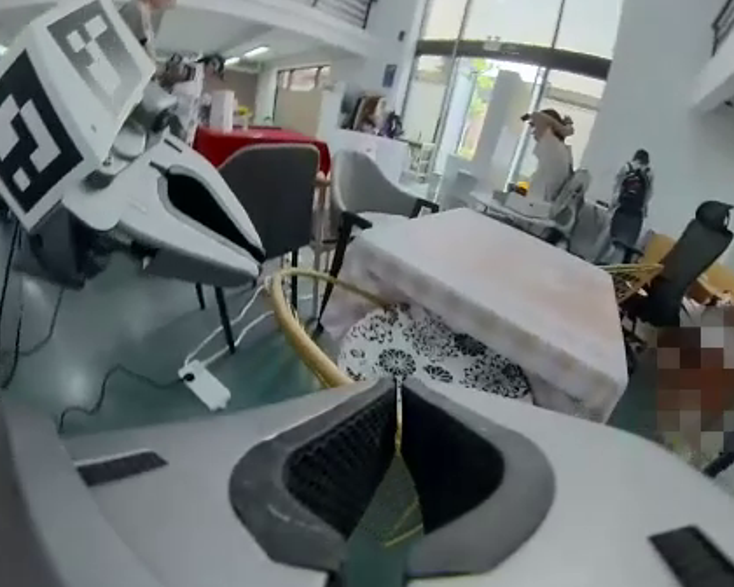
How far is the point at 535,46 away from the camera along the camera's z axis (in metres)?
2.26

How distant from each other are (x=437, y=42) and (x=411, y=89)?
0.95m

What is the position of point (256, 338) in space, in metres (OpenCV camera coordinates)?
(-0.505, 0.210, 1.184)

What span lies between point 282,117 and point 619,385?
3.54 meters

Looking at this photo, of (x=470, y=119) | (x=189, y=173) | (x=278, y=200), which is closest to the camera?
(x=189, y=173)

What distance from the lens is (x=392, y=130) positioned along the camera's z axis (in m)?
3.69

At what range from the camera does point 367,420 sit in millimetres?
96

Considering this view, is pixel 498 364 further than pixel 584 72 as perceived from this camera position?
No

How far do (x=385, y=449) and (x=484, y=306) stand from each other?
0.40 m

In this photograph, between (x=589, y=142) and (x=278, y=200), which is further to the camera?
(x=589, y=142)

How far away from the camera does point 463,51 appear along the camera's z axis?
292.3 cm

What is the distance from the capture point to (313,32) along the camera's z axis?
2.91m

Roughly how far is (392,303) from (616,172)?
12.123ft

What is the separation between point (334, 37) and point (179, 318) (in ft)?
15.55

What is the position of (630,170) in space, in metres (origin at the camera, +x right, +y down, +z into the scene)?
(2.537, -1.105, 1.617)

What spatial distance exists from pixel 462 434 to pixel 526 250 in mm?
817

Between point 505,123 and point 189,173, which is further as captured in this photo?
point 505,123

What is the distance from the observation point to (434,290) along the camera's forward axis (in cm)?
50.5

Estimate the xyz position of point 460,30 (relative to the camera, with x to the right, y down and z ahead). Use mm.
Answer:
(1402, -4172, 2760)

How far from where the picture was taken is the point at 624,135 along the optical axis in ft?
6.38

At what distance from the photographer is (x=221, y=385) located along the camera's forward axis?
94.7cm

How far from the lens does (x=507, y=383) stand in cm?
51.0

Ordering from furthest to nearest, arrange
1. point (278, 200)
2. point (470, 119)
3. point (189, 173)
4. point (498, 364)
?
point (470, 119), point (278, 200), point (498, 364), point (189, 173)
